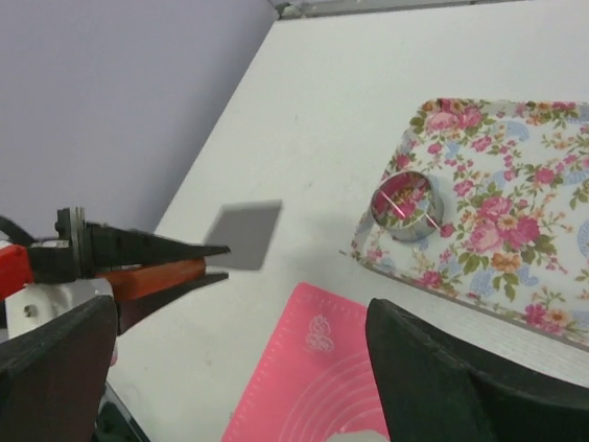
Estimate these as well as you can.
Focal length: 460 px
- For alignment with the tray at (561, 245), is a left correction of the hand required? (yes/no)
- No.
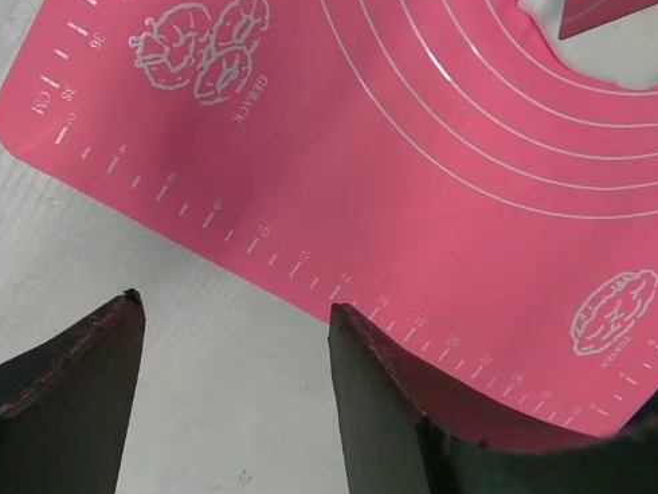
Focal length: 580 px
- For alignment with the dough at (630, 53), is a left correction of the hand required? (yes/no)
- No.
